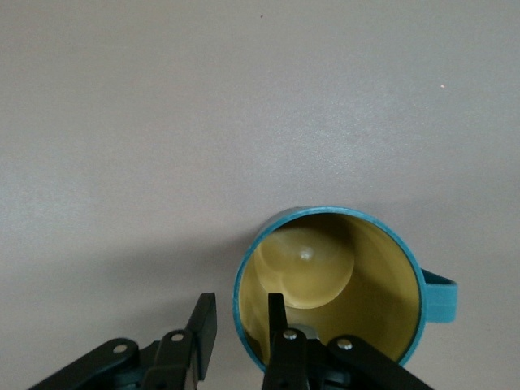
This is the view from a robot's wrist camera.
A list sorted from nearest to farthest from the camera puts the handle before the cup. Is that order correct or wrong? correct
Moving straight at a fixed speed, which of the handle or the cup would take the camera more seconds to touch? the cup
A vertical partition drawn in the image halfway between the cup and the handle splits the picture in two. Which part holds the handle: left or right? right
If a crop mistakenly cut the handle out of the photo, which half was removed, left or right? right
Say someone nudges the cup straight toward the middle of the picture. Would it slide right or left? left
